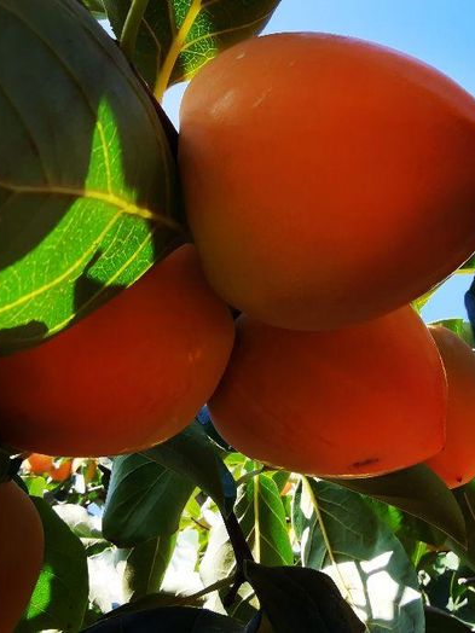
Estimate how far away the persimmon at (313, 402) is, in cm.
16.5
